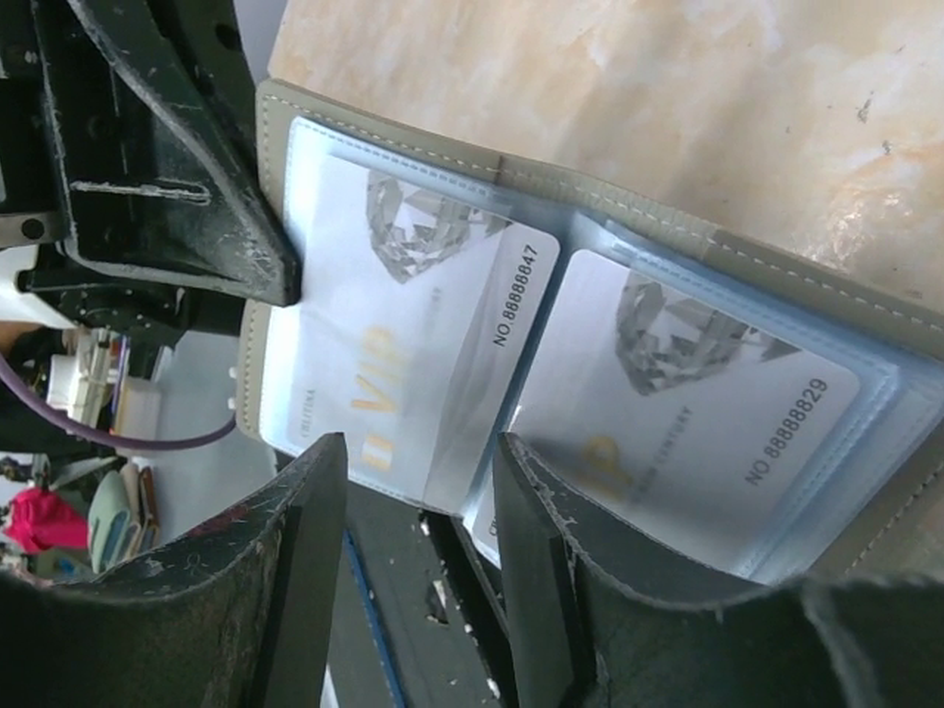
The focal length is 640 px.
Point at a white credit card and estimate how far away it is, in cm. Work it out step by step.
Location: (682, 409)
Edges: (537, 351), (797, 476)
Span in pixels = sqrt((797 - 537)^2 + (476 - 351)^2) = 288 px
Actual span ≈ 5.5 cm
Depth = focal length * actual span / span in pixels = 640 * 5.5 / 288 = 12.2 cm
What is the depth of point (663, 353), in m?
0.123
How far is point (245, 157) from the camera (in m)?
0.158
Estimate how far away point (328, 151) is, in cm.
13.3
